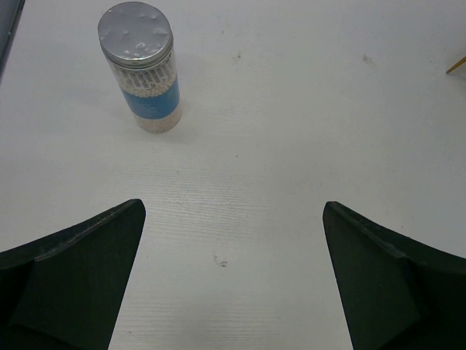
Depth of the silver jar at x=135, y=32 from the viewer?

23.8 cm.

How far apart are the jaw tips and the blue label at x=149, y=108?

20.1 cm.

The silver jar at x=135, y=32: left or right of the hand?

Left.

